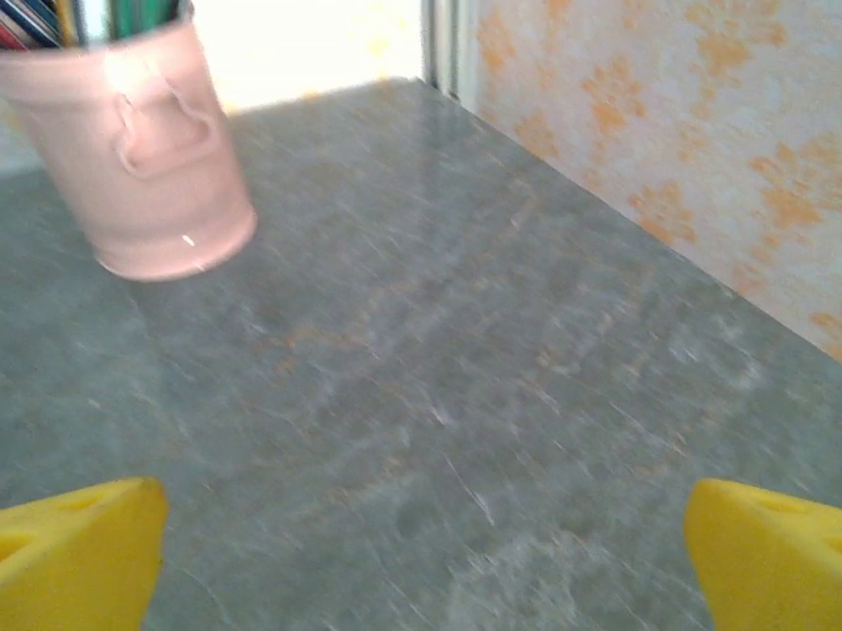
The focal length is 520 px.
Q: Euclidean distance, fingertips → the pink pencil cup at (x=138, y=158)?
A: It measures 21.9 cm.
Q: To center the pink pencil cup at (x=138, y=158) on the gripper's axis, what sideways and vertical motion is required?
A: It's 13.2 cm to the left and 3.3 cm up in the gripper's frame.
